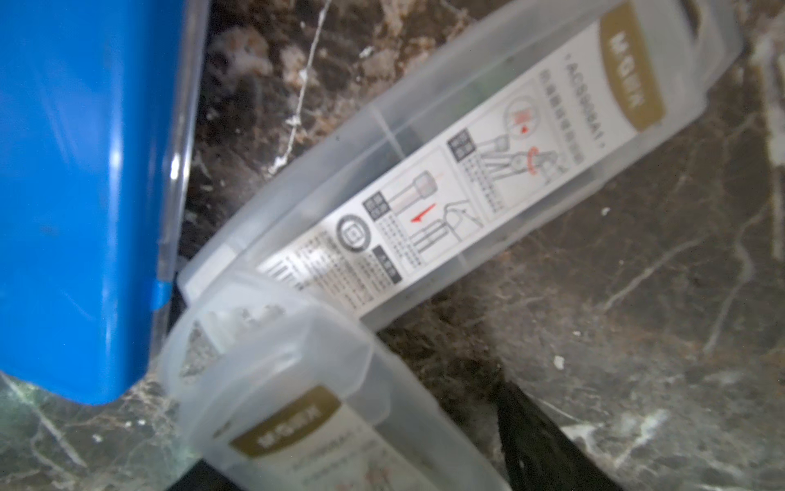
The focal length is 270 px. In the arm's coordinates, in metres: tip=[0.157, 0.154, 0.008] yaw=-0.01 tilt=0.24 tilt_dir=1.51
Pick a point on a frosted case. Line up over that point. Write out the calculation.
Frosted case: at (467, 170)
Where the gripper would land: (392, 395)
Error right in the image ≈ 0.016 m
Error up in the image ≈ 0.072 m
Image right, in the arm's axes = (cos(yaw), sin(yaw)) = (cos(-0.01), sin(-0.01)) = (1.000, -0.010)
Image up, in the arm's axes = (-sin(yaw), cos(yaw)) = (0.010, 1.000)
Move = error right × image right + error up × image up = 0.016 × (1.000, -0.010) + 0.072 × (0.010, 1.000) = (0.017, 0.072) m
New position = tip + move = (0.157, 0.154) + (0.017, 0.072) = (0.174, 0.226) m
Distance to move = √(0.017² + 0.072²) = 0.074 m
Lined up before the move (within 0.02 m)? 0.074 ≥ 0.02, so no
